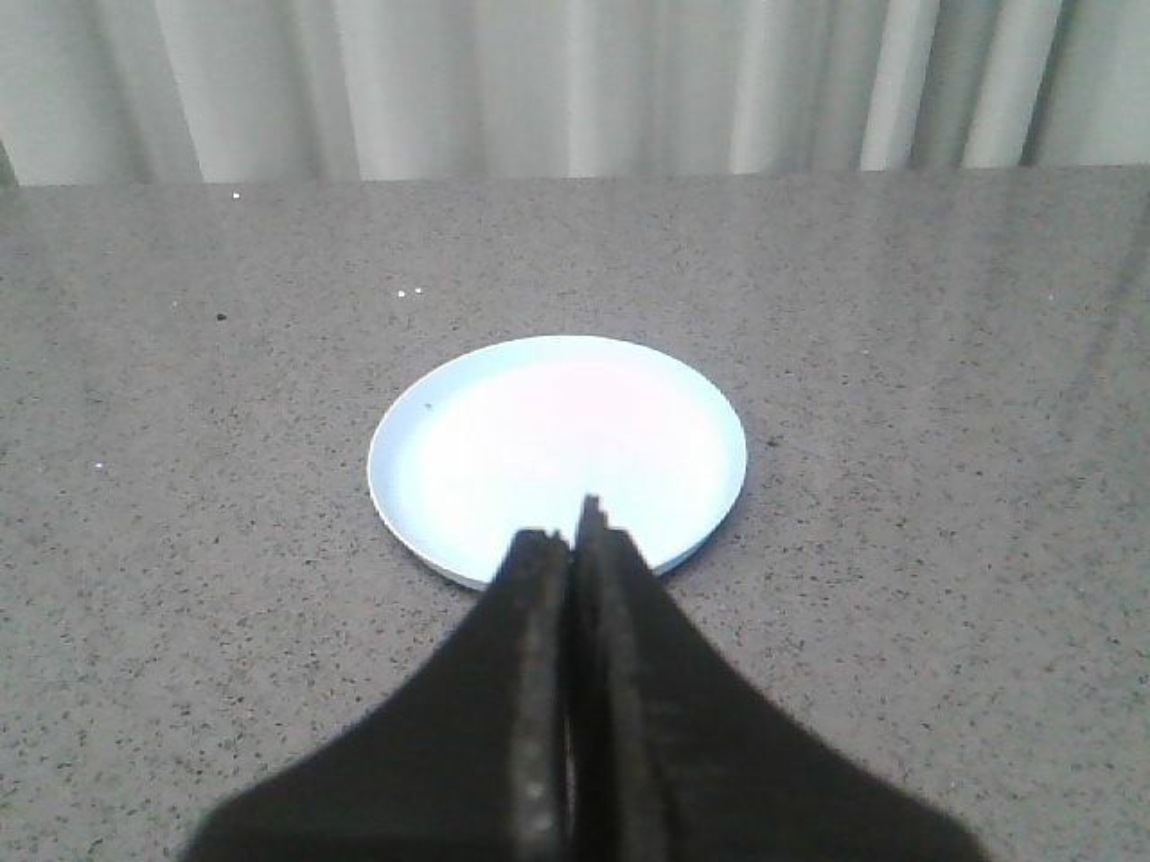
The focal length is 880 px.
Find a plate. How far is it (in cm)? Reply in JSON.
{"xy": [496, 444], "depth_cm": 46.0}
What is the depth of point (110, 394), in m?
0.509
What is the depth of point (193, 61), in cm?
67.0
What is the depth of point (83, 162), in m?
0.735
